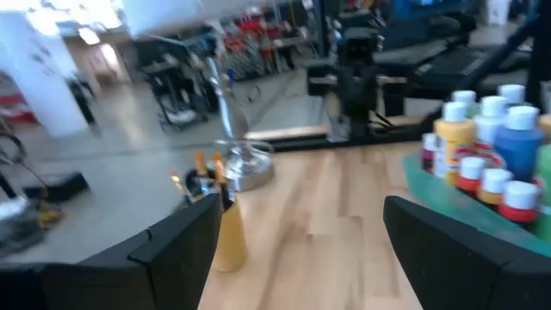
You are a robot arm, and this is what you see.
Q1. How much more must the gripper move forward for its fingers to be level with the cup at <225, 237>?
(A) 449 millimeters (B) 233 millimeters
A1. B

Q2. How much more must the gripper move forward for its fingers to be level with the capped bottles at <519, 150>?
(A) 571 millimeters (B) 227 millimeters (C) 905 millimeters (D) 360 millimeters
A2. B

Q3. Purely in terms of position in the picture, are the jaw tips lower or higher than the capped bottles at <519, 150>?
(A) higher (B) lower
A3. B

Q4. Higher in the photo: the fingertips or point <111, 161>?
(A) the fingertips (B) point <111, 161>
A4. B

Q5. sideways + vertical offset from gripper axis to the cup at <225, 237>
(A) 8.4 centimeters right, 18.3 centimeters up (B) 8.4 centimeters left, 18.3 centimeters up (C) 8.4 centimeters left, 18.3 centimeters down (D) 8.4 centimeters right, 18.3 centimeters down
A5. C

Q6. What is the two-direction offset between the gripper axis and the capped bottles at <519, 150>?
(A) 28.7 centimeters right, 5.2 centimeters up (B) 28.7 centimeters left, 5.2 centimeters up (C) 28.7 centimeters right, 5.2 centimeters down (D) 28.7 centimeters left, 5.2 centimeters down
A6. C

